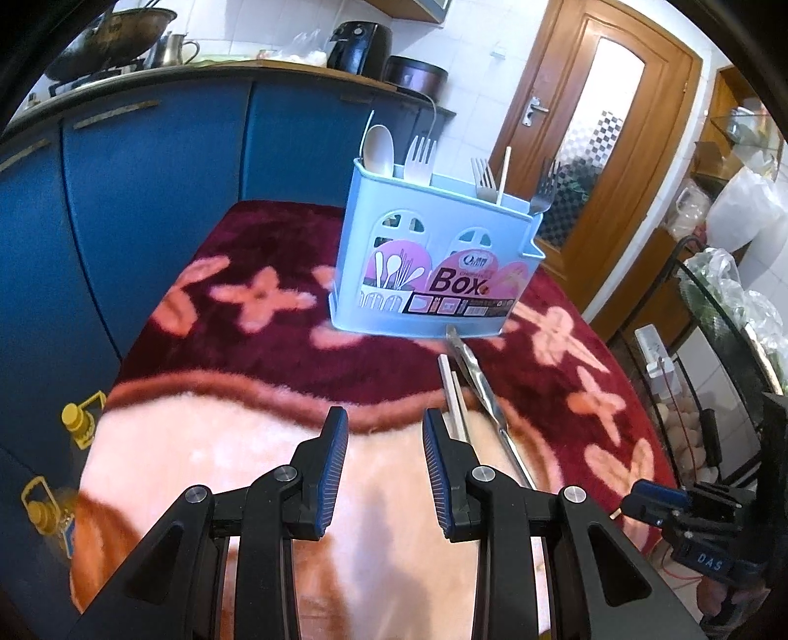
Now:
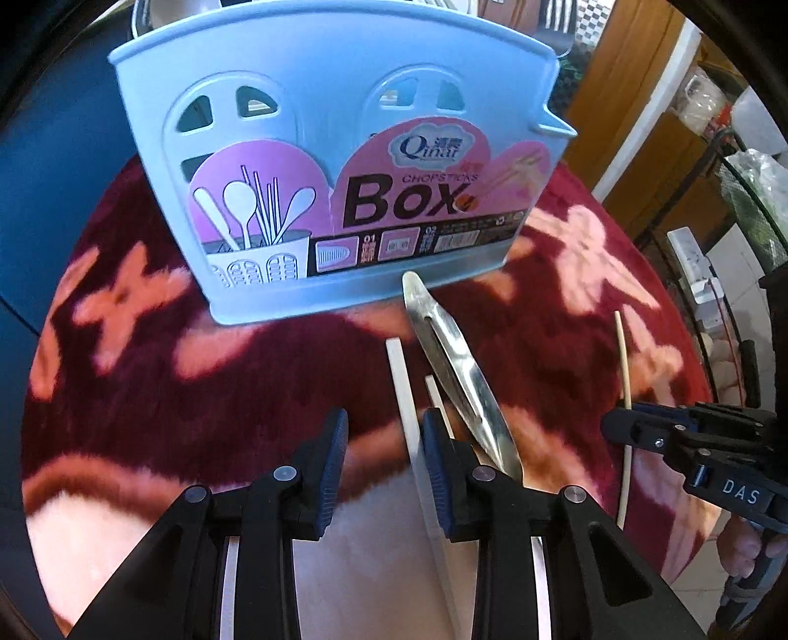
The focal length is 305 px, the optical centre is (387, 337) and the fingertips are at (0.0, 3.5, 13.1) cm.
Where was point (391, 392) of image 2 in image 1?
[439, 378]
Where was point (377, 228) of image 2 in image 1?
[442, 294]
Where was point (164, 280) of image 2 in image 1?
[295, 296]
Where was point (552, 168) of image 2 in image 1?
[529, 277]
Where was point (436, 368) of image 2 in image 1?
[463, 371]
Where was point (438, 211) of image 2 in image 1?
[470, 292]
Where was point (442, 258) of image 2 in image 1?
[467, 320]
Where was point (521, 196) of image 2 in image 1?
[511, 291]
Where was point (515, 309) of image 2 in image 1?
[504, 355]
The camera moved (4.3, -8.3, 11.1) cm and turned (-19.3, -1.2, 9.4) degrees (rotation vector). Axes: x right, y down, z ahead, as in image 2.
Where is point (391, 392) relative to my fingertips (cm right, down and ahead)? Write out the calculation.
Same point in image 1: (439, 378)
Lens distortion: small
Without the rotation = (439, 378) rotated by (19.3, 1.2, -9.4) degrees = (444, 265)
Parallax in y = 265 - 392 = -127 px
Pixels from centre = 265 - 337 = -72 px
Depth = (focal length * move down - pixels from centre * move ahead) / parallax = (305 * (-8.3) - (-72) * 11.1) / (-127) = (-2531.5 - (-799.2)) / (-127) = -1732.3 / (-127) = 13.6 cm
Right of the camera = (x - centre x) * depth / focal length = (391 - 387) * 13.6 / 305 = 0.2 cm
Down from the camera = (y - centre y) * depth / focal length = (392 - 337) * 13.6 / 305 = 2.5 cm
From the fingertips = (right, down, depth) - fingertips = (0.2, 2.5, 13.6) - (0.0, 3.5, 13.1) = (0.2, -1.0, 0.5) cm
Would the fingertips close on that exact spot? maybe
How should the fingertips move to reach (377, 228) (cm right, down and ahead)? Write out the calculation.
Same point in image 1: (442, 294)
Lens distortion: small
Without the rotation = (442, 294) rotated by (19.3, 1.2, -9.4) degrees = (438, 169)
Parallax in x = 438 - 377 = 61 px
Pixels from centre = 438 - 387 = 51 px
Depth = (focal length * move right - pixels from centre * move ahead) / parallax = (305 * 4.3 - 51 * 11.1) / 61 = (1311.5 - 566.1) / 61 = 745.4 / 61 = 12.2 cm
Right of the camera ~ -0.5 cm
Down from the camera ~ -4.6 cm
From the fingertips = (right, down, depth) - fingertips = (-0.5, -4.6, 12.2) - (0.0, 3.5, 13.1) = (-0.5, -8.1, -0.9) cm
Would the fingertips close on that exact spot? no
